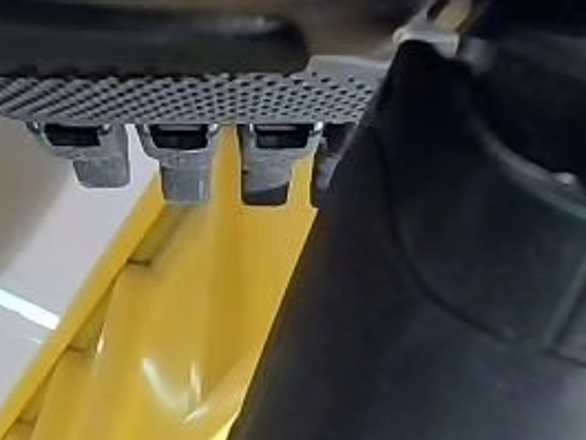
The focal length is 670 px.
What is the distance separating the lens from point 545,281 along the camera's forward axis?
56 millimetres

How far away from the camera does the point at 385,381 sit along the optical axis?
61 mm

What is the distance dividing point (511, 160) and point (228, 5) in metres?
0.027

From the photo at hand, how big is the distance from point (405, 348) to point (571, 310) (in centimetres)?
1.4

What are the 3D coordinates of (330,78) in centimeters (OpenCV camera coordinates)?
(0.5, -1.8, 8.9)

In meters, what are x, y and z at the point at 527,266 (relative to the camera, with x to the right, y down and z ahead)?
(0.019, 0.004, 0.056)

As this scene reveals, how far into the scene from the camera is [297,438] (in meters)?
0.067

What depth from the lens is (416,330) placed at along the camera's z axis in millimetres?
59

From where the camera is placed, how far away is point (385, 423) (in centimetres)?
6.2

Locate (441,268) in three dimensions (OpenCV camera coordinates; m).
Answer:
(0.012, 0.004, 0.057)

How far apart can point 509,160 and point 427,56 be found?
12mm

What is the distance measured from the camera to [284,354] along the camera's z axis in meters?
0.070

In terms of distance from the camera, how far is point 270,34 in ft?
0.213

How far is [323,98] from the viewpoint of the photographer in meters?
0.094

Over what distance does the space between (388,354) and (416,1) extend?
0.100 ft

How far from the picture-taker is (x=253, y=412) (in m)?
0.074

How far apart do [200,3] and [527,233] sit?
0.033m
